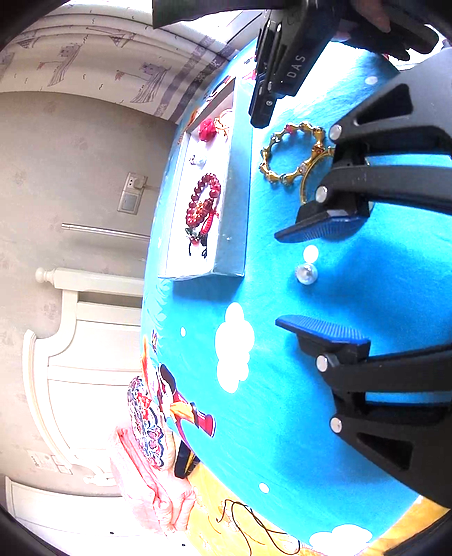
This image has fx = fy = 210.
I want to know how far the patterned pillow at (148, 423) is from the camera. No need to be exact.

~51 centimeters.

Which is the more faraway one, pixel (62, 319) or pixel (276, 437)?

Pixel (62, 319).

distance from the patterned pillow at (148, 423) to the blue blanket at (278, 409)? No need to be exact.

~58 centimeters.

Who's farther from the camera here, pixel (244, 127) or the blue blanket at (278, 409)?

Pixel (244, 127).

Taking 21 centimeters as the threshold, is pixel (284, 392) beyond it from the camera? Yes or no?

No.

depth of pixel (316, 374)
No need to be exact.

~12 centimeters.

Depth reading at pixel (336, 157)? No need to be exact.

~7 centimeters.

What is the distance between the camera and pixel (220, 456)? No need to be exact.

~19 centimeters.

